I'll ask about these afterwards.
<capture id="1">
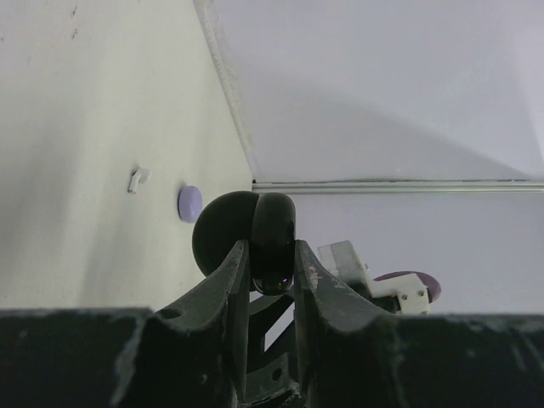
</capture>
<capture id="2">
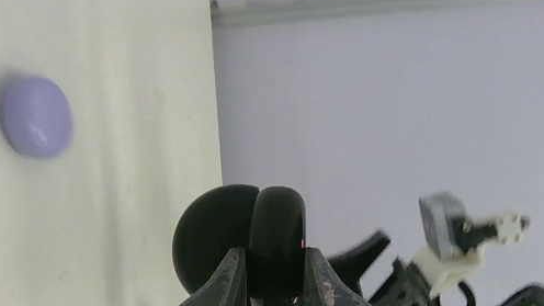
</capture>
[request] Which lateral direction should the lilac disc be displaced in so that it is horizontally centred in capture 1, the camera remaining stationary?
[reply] Right.
